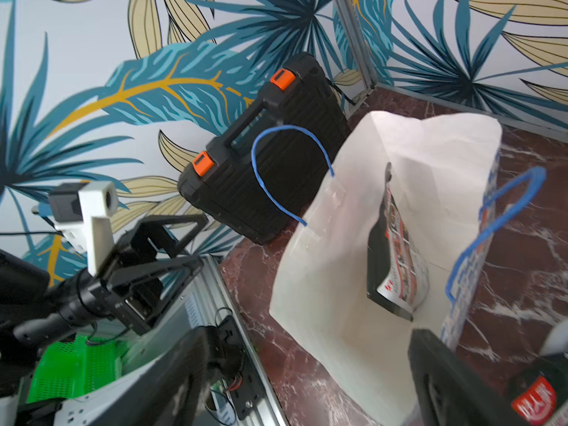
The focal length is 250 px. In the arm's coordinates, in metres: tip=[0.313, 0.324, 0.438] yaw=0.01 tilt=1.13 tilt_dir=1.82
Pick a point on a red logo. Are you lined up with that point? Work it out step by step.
Red logo: pixel (535, 404)
Going straight down, the gripper lands at: (423, 377)
Offset right in the image ≈ 0.116 m
Offset up in the image ≈ -0.024 m
Image right, in the arm's axes = (cos(yaw), sin(yaw)) = (cos(0.01), sin(0.01)) = (1.000, 0.010)
Image up, in the arm's axes = (-sin(yaw), cos(yaw)) = (-0.010, 1.000)
Move = offset right × image right + offset up × image up = 0.116 × (1.000, 0.010) + (-0.024) × (-0.010, 1.000) = (0.116, -0.023) m
New position = tip + move = (0.313, 0.324) + (0.116, -0.023) = (0.429, 0.301) m
Distance to move = √(0.116² + (-0.023)²) = 0.118 m
Lined up (within 0.02 m)? 0.118 ≥ 0.02, so no
